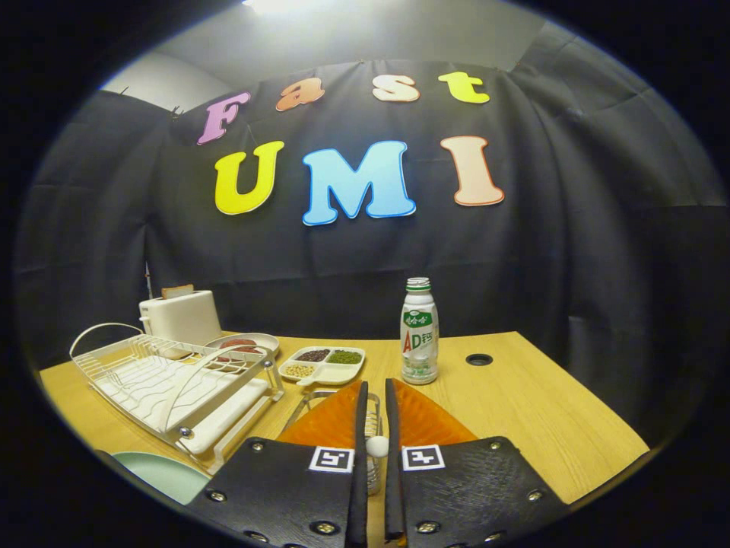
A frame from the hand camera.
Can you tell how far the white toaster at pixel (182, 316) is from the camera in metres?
0.470 meters.
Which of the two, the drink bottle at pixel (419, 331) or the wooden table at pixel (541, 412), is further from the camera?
The drink bottle.
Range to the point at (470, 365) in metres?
0.409 meters.
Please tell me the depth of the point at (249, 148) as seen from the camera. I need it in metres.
0.757 meters.
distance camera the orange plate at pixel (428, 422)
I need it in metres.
0.085 meters.
